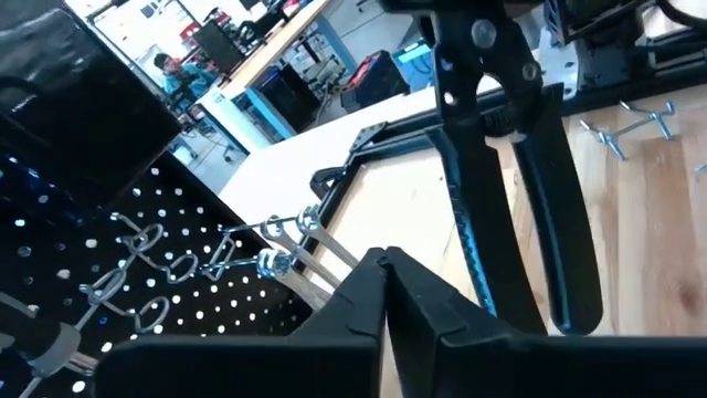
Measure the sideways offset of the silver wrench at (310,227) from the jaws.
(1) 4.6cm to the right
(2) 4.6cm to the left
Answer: (2)
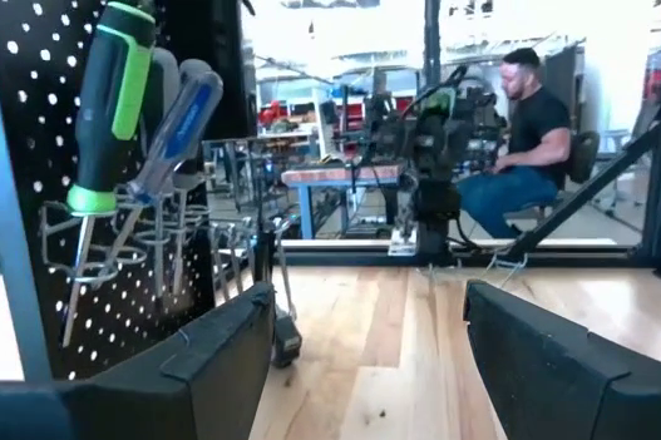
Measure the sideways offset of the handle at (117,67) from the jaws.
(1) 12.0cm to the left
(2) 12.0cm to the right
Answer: (1)
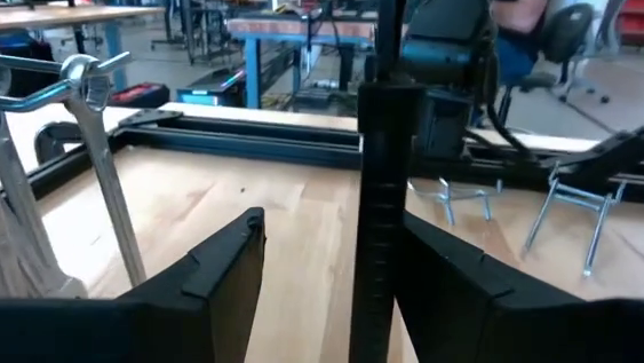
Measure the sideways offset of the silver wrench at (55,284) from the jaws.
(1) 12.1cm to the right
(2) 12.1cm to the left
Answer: (2)
